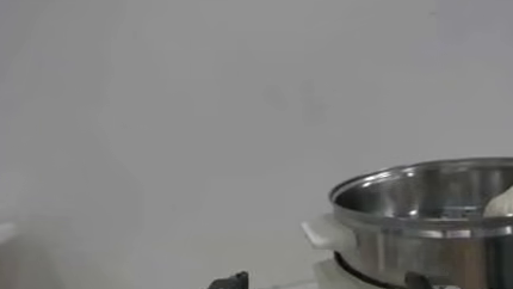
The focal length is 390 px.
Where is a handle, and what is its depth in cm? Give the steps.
Position in the image: (329, 235)
Opposite edges: (311, 241), (348, 228)
Size in pixels = sqrt((348 - 311)**2 + (241 - 228)**2) = 39 px
True size ~ 4.1 cm
Depth = focal length * true size / size in pixels = 390 * 4.1 / 39 = 41.0 cm
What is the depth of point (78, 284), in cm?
68.8
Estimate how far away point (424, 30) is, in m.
0.707
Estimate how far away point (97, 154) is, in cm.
65.0
